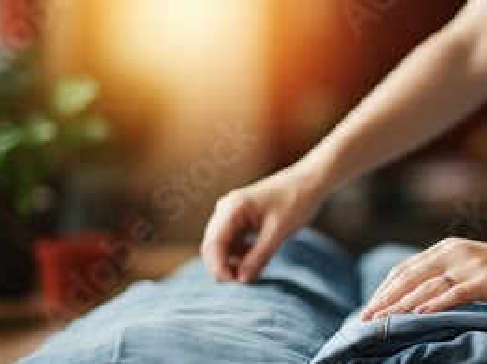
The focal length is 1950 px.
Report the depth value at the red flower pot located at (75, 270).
~279cm
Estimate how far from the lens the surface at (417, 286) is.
~184cm
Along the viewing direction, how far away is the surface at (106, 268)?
~282cm
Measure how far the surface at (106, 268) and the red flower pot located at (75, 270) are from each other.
~5cm
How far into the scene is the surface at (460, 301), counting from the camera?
~182cm
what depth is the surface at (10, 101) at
~289cm
